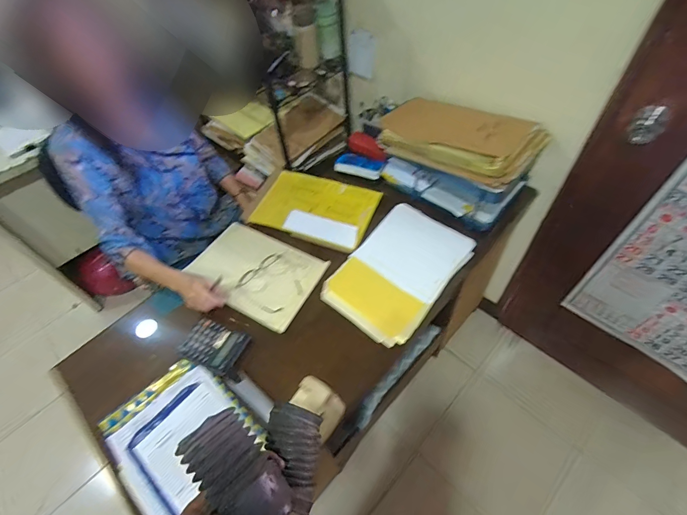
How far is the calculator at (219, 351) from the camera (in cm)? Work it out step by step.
Edge pixels: (179, 351), (237, 374)
Actual size ≈ 13.9 cm
Size in pixels = √((237 − 179)² + (374 − 351)²) = 62 px
Focal length ≈ 360 px
Distance from the camera = focal length × actual size ÷ size in pixels = 360 × 13.9 ÷ 62 = 80.7 cm
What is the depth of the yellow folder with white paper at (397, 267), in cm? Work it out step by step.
Edge pixels: (440, 222), (358, 328)
Actual size ≈ 33.1 cm
Size in pixels = √((440 − 358)² + (328 − 222)²) = 134 px
Distance from the camera = focal length × actual size ÷ size in pixels = 360 × 33.1 ÷ 134 = 88.9 cm
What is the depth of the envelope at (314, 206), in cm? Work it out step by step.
Edge pixels: (264, 193), (368, 224)
Actual size ≈ 31.6 cm
Size in pixels = √((368 − 264)² + (224 − 193)²) = 109 px
Distance from the camera = focal length × actual size ÷ size in pixels = 360 × 31.6 ÷ 109 = 104.4 cm
